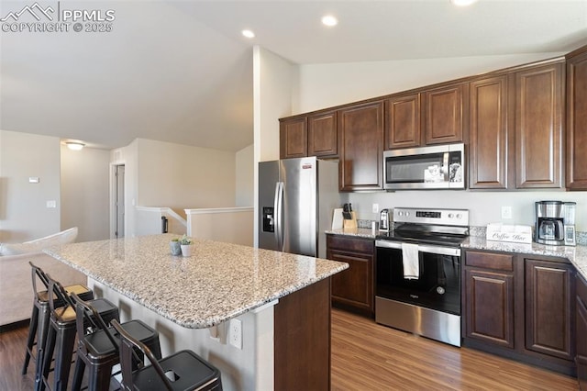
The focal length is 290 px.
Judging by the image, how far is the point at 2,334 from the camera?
2744 millimetres

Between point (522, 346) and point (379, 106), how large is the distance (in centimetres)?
249

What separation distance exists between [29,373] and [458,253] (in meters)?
3.47

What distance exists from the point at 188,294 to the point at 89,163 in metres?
7.14

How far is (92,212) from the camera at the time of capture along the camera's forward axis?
683 centimetres

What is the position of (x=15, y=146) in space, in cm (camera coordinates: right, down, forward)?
(-481, -85, 506)

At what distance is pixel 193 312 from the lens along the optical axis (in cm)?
101

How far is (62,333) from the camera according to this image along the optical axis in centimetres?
159

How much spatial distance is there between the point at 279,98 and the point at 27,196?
4.86 meters

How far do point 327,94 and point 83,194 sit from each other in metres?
6.10

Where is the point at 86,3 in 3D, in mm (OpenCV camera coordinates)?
(-2023, -1879, 2861)

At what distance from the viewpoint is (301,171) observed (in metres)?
3.25

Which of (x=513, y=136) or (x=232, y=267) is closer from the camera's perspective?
(x=232, y=267)

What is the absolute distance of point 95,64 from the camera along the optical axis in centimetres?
372

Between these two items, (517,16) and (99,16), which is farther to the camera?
(99,16)

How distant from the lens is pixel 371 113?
3.28m

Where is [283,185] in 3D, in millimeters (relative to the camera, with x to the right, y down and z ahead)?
(-112, -112, 3398)

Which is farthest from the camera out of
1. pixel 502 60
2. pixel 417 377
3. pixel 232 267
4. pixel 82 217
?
pixel 82 217

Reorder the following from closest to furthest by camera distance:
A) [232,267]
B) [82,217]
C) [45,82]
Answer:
[232,267], [45,82], [82,217]

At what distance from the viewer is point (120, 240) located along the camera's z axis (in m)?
2.53

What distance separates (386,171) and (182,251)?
220 cm

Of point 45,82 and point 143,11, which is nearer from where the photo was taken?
point 143,11

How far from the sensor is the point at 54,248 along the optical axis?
7.20ft
